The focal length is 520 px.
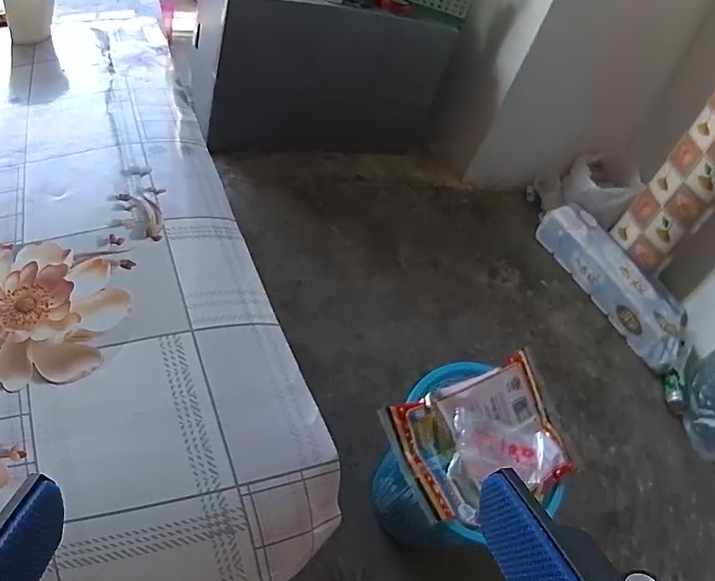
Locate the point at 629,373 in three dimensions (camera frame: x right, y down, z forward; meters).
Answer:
(0.675, 0.183, 1.124)

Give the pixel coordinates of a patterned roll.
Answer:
(703, 157)

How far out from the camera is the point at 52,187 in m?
0.325

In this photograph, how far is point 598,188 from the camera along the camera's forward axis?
1303 millimetres

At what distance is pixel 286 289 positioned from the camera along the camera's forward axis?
944mm

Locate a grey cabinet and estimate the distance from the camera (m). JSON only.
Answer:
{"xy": [327, 65], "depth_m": 1.051}

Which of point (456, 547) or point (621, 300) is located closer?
point (456, 547)

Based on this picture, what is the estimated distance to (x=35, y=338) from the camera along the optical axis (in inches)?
9.78

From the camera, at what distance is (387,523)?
0.691 meters

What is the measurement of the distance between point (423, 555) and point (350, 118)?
95.2cm

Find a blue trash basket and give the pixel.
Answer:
[401,501]

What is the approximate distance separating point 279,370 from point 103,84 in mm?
347

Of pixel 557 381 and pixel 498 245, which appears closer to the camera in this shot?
pixel 557 381

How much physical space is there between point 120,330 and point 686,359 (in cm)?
134.8

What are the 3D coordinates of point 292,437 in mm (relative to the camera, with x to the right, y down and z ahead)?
(-33, 78, 263)

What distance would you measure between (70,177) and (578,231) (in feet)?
3.978

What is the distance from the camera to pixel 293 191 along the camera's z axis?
113.0 centimetres

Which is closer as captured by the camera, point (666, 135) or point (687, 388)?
point (687, 388)

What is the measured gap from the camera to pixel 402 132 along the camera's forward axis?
4.215 ft

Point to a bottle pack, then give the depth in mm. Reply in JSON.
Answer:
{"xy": [611, 282], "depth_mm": 1191}

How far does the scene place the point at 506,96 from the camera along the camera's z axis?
1.170 m
